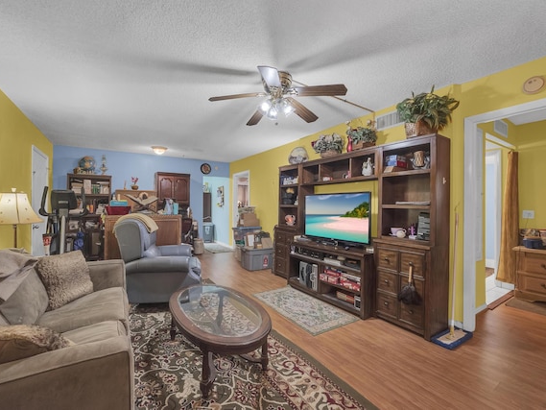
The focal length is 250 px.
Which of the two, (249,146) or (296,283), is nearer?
(296,283)

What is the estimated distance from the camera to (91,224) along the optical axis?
17.1 feet

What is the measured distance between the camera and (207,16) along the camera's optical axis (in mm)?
1602

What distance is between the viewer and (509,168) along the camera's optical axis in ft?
12.2

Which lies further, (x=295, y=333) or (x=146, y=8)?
(x=295, y=333)

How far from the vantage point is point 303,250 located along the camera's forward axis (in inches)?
145

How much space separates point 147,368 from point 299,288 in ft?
7.29

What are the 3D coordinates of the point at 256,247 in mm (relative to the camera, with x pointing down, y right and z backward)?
(813, -325, -4814)

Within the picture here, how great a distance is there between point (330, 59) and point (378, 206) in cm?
163

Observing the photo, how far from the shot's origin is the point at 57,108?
10.0 feet

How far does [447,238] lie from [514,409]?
4.50 ft

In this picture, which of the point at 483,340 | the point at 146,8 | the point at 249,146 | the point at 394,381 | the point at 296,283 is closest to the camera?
the point at 146,8

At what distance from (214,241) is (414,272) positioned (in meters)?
6.39

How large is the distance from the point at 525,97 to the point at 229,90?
265 cm

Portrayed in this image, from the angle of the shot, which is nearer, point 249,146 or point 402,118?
point 402,118

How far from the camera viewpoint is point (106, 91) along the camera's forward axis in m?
2.61

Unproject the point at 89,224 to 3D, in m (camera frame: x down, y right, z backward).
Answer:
(0.41, -3.93, -5.19)

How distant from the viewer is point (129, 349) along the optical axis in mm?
1008

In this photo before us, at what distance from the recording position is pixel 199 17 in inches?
63.4

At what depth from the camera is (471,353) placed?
2195 millimetres

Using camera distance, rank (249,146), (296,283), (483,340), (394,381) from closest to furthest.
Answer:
(394,381), (483,340), (296,283), (249,146)

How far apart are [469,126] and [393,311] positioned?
6.54 ft

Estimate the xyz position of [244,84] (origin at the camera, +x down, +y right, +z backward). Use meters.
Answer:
(-1.22, -0.30, -2.53)
